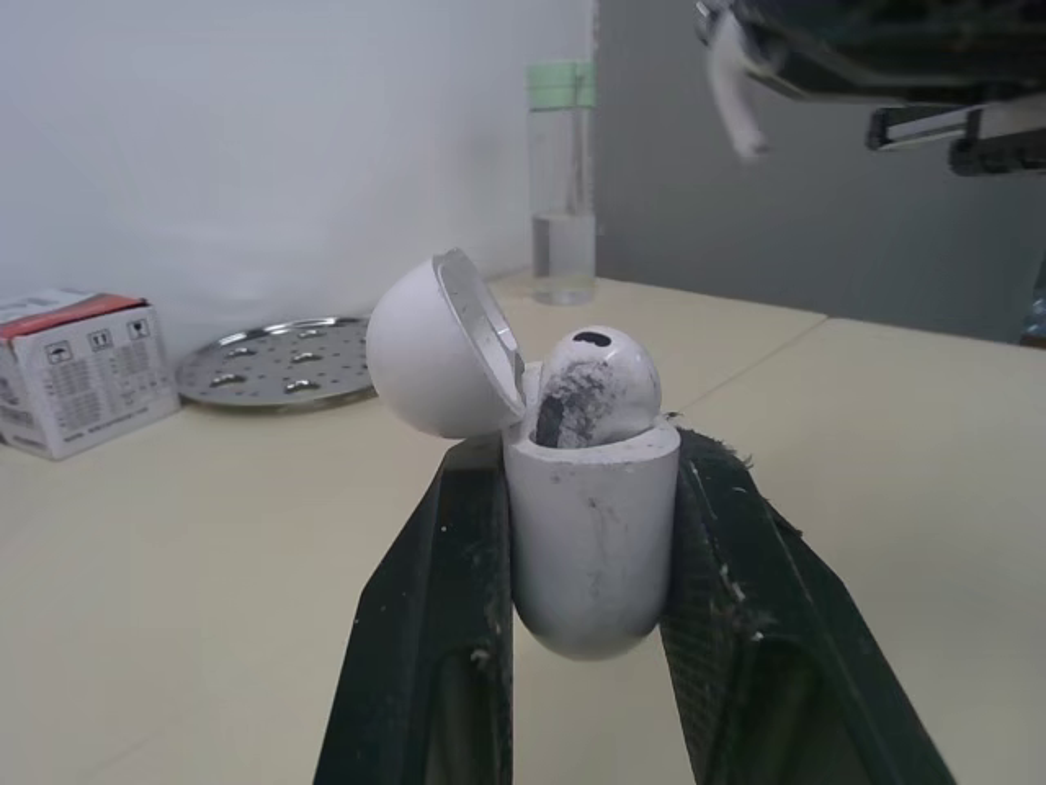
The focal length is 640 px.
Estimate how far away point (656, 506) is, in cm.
7.1
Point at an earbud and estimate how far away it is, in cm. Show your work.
Pixel: (600, 383)
Endpoints: (540, 387), (659, 387)
Size in the image = 659 - 540 = 119 px
Physical size: about 1.4 cm
Depth = focal length * physical size / size in the image = 640 * 1.4 / 119 = 7.5 cm
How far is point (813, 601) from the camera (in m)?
0.062
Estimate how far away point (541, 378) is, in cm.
7.6
